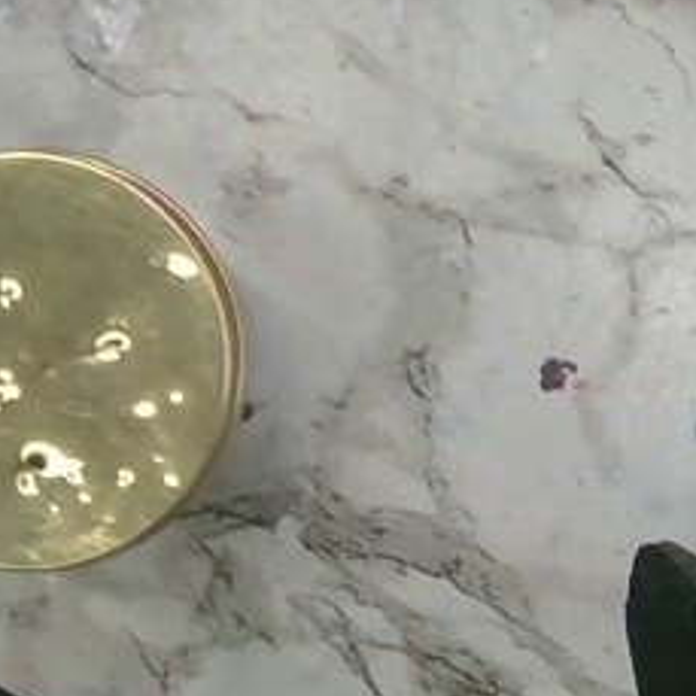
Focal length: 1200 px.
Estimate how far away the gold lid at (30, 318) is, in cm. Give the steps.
Real size ~ 8.1 cm
Endpoints: (30, 153), (30, 569)
Size in pixels = 569 - 153 = 416 px
Depth = focal length * real size / size in pixels = 1200 * 8.1 / 416 = 23.4 cm
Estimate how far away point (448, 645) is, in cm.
30.0
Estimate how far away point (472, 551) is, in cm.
29.9
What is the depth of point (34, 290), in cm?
23.1
